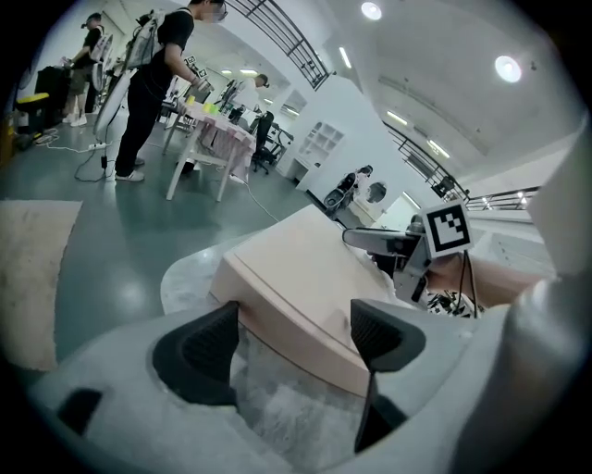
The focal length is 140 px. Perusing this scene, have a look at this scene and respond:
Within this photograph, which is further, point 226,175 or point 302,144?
point 302,144

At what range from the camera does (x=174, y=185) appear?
87.3cm

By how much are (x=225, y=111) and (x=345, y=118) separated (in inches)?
131.29

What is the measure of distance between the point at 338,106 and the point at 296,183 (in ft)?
8.436

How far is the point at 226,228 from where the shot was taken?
3.828 ft

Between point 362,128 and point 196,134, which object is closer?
point 196,134

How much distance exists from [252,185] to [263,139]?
3.359ft

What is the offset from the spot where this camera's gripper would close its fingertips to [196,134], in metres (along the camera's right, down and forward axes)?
(-0.690, -0.723, 0.609)

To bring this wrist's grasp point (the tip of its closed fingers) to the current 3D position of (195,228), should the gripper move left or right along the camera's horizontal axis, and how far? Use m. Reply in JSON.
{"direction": "left", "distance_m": 0.787}

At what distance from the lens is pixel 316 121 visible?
11.064ft

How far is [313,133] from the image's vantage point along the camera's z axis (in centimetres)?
340.6

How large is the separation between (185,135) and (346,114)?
12.615 feet

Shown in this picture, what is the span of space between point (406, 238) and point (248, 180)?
2.352 metres

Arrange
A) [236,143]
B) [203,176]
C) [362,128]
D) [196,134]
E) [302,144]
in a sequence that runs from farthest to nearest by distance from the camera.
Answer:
1. [302,144]
2. [362,128]
3. [203,176]
4. [236,143]
5. [196,134]

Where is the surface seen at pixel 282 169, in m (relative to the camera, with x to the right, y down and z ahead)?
(-0.372, -1.722, 3.651)

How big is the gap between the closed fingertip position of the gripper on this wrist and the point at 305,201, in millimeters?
3232

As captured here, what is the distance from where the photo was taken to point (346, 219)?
11.130 feet

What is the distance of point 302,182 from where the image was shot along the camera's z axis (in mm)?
3505

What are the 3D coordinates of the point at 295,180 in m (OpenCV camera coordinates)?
(-0.016, -1.548, 3.986)

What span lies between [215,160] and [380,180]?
338.1 cm

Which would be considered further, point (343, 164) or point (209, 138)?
point (343, 164)

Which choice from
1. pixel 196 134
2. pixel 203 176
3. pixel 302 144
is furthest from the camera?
pixel 302 144

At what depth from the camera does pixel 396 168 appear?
8.901 feet

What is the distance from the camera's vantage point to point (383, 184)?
2.918 meters

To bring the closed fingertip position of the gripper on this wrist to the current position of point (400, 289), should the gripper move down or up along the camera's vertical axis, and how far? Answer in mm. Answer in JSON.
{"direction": "down", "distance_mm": 32}

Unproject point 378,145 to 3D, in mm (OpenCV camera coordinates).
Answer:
(2007, -2102, 2780)

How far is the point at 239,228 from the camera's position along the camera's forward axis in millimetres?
1275
